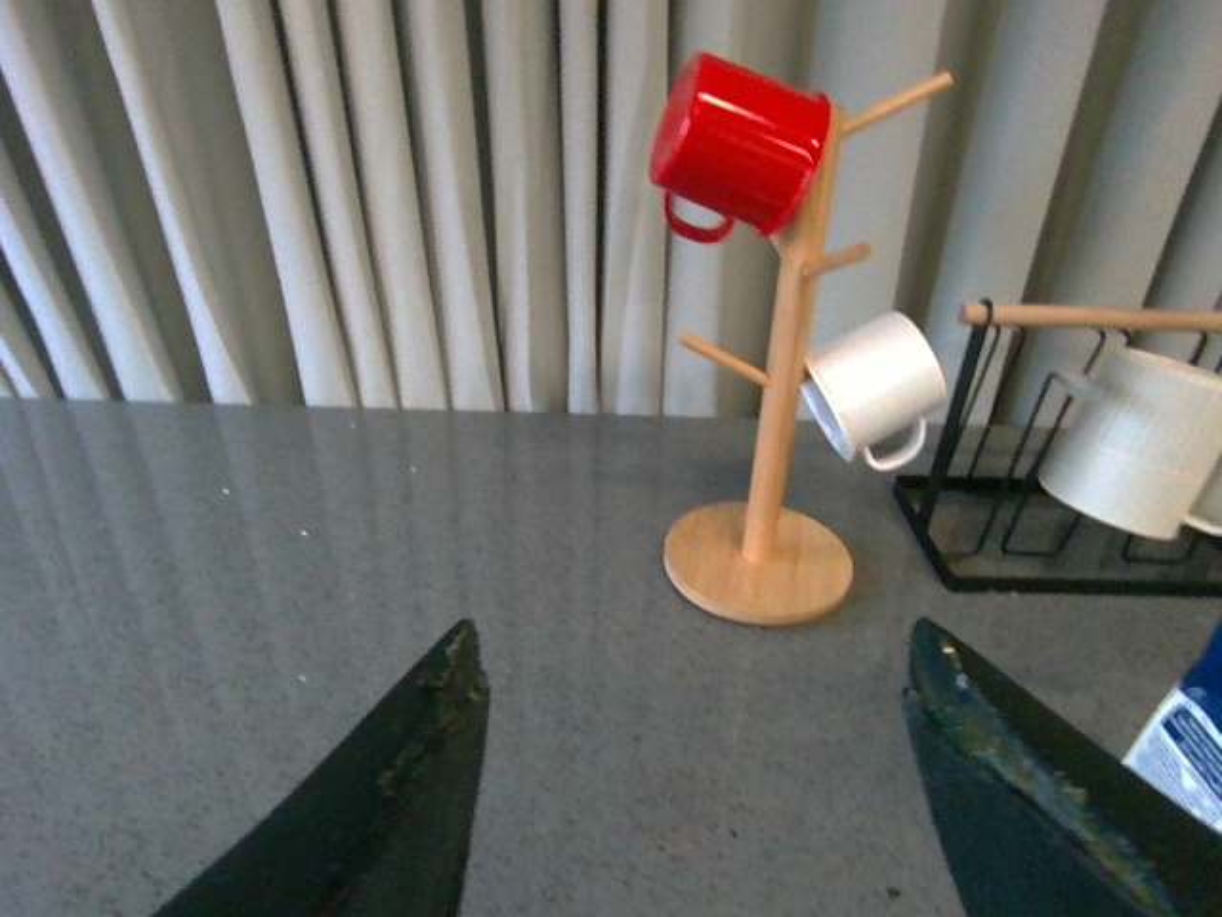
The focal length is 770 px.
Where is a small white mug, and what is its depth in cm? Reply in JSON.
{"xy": [877, 388], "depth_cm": 43.9}
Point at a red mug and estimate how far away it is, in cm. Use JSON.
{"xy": [743, 144], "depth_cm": 35.9}
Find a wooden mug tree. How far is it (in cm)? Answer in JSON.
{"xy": [764, 383], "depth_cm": 45.1}
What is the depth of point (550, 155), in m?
0.607
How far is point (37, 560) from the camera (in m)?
0.508
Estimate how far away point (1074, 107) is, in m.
0.565
